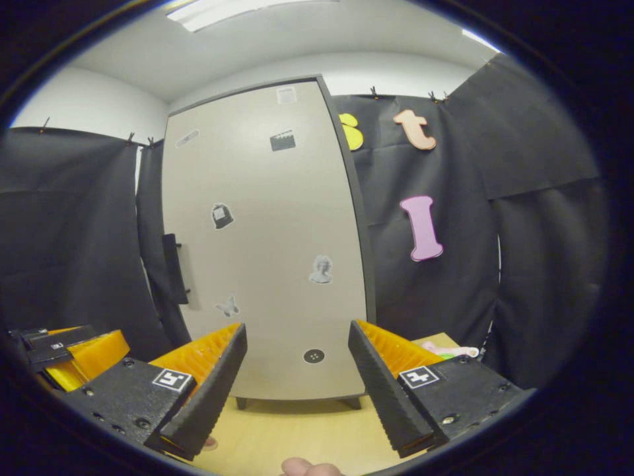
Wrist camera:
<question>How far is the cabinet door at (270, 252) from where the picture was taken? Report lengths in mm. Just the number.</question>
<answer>287</answer>
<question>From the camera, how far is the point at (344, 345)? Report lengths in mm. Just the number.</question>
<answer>284</answer>
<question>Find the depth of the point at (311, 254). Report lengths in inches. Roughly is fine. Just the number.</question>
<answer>11</answer>
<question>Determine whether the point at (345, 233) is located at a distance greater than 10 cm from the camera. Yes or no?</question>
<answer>Yes</answer>
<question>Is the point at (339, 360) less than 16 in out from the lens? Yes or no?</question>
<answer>Yes</answer>
